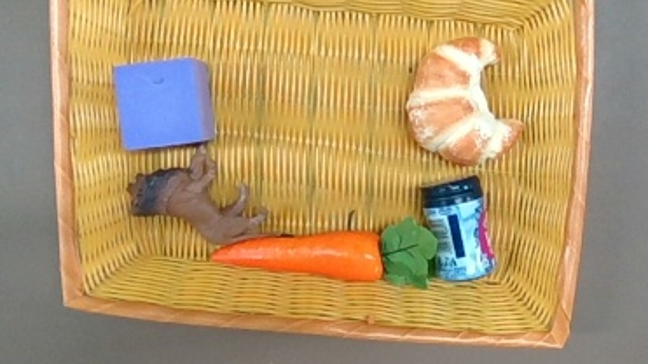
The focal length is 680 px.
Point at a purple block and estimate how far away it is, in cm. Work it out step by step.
Pixel: (165, 105)
Opposite edges: (119, 109), (211, 98)
Apparent size = sqrt((211 - 119)^2 + (109 - 98)^2) = 93 px
True size ≈ 6.7 cm
Depth = focal length * true size / apparent size = 680 * 6.7 / 93 = 49.0 cm
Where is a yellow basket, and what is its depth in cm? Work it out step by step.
Pixel: (311, 34)
Opposite edges: (55, 122), (586, 157)
Apparent size = sqrt((586 - 55)^2 + (157 - 122)^2) = 532 px
True size ≈ 39.3 cm
Depth = focal length * true size / apparent size = 680 * 39.3 / 532 = 50.2 cm
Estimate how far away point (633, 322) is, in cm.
58.1
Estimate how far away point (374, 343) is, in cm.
58.5
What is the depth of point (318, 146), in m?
0.561
